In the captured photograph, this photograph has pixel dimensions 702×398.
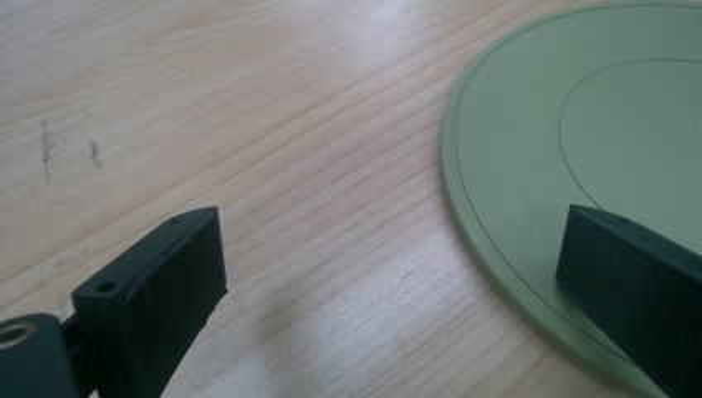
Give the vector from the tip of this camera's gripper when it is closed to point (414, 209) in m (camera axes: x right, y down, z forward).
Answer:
(0.013, -0.004, 0.015)

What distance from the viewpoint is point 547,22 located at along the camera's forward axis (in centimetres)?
15.1

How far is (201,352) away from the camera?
0.11 metres

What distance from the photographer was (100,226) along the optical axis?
0.14 m

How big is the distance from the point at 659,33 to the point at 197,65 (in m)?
0.21

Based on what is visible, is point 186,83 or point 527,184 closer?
point 527,184

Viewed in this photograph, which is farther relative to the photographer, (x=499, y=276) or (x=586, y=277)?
(x=499, y=276)

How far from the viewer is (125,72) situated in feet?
0.62

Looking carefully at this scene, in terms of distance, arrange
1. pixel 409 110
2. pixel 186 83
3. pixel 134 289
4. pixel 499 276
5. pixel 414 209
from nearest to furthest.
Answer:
pixel 134 289, pixel 499 276, pixel 414 209, pixel 409 110, pixel 186 83

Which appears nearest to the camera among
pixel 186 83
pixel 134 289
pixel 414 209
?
pixel 134 289

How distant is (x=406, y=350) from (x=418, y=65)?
12.3cm

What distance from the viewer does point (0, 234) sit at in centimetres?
14.4

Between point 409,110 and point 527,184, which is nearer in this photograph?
point 527,184

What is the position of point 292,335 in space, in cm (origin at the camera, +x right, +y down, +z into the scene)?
(-1.8, 4.3, 11.2)

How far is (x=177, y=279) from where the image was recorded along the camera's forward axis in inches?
2.86

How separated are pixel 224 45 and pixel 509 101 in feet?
0.48

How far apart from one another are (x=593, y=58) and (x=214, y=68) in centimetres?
16.9

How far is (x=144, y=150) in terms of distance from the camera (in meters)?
0.16

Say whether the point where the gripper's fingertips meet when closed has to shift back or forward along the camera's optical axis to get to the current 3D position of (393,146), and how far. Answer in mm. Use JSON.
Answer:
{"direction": "forward", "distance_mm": 30}

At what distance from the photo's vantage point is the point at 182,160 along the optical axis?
0.15 meters

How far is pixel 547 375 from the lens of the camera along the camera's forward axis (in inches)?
3.89

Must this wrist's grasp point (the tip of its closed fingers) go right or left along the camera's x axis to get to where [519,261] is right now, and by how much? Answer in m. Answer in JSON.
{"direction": "right", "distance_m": 0.040}

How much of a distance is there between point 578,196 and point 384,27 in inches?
4.87

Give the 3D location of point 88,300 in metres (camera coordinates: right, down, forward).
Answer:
(-0.042, 0.016, 0.057)

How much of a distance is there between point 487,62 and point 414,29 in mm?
49

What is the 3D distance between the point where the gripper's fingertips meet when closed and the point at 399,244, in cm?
1.4

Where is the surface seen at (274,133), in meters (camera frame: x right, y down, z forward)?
(-0.033, -0.028, 0.155)
